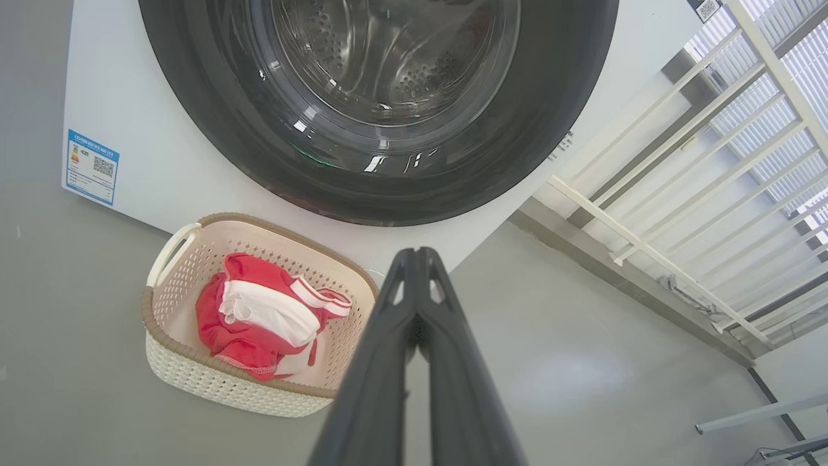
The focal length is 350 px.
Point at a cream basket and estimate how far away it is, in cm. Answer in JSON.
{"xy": [223, 234], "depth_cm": 51.7}
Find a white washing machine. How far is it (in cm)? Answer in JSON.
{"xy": [337, 93], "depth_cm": 47.5}
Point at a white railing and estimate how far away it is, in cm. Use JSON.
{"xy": [744, 277], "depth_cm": 210.7}
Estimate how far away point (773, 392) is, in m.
2.29
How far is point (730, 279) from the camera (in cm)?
211.2
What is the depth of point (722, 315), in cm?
226.1
